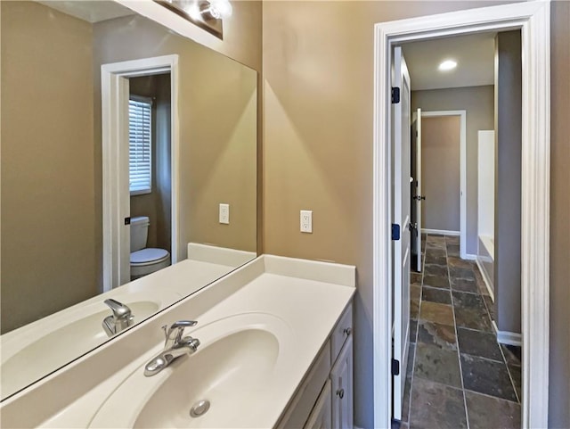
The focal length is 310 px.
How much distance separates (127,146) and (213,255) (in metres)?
0.64

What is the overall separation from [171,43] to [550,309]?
6.10 feet

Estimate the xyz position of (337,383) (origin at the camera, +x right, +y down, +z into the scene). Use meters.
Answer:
(0.21, 0.69, 1.26)

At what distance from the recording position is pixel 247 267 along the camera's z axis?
1608 millimetres

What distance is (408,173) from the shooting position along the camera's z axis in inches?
86.4

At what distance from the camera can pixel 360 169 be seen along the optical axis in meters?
1.53

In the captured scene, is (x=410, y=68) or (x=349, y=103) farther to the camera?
(x=410, y=68)

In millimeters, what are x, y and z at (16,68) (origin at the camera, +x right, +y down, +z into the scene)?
(-613, -334, 703)

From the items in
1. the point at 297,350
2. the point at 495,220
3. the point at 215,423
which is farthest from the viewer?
the point at 495,220

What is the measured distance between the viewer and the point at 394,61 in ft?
5.17

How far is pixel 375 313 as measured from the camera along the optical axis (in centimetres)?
155

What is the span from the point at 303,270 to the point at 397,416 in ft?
3.25

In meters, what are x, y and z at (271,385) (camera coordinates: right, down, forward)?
(-0.04, 0.47, 0.84)

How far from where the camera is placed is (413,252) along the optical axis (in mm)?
4098

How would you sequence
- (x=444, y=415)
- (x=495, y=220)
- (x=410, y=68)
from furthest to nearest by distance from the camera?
(x=410, y=68) > (x=495, y=220) > (x=444, y=415)

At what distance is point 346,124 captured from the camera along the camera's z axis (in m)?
1.54

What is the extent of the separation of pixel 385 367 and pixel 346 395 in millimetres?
262

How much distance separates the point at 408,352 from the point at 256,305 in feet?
5.11

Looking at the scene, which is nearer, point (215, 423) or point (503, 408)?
point (215, 423)

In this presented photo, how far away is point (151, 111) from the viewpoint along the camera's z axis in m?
1.11

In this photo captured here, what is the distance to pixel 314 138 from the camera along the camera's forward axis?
1613 millimetres

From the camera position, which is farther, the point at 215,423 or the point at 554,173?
the point at 554,173

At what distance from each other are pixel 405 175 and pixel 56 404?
195 centimetres
